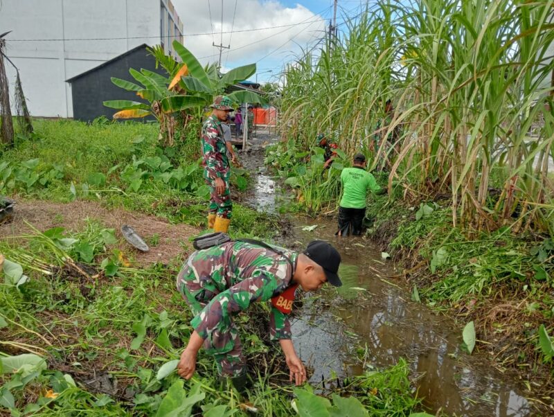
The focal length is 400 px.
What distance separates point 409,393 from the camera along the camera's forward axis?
94.1 inches

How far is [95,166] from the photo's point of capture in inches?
282

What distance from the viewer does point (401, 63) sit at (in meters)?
3.59

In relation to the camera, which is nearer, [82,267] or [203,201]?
[82,267]

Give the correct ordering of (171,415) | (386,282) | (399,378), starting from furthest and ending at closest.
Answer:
1. (386,282)
2. (399,378)
3. (171,415)

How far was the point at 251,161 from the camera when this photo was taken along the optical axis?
12.7m

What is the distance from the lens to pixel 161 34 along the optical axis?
2788cm

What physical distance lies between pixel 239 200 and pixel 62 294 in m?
4.50

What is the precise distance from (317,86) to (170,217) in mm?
3958

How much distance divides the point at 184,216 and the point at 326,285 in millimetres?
2289

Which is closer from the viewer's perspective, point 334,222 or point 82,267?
point 82,267

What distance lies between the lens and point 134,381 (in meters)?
2.13

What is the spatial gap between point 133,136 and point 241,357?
924cm

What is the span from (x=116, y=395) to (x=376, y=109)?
4769 mm

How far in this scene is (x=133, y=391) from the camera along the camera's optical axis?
206 cm

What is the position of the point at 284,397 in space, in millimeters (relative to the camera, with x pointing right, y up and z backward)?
(45, -1074, -2250)

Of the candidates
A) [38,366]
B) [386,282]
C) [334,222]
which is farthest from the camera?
[334,222]

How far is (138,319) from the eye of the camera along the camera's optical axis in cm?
270

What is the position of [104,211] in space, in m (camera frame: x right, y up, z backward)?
(-2.09, -0.04, -4.79)

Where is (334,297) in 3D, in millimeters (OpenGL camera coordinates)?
(542, -844, -3750)

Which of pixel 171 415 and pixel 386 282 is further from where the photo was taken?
pixel 386 282

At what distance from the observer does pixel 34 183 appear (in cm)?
594

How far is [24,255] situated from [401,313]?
123 inches
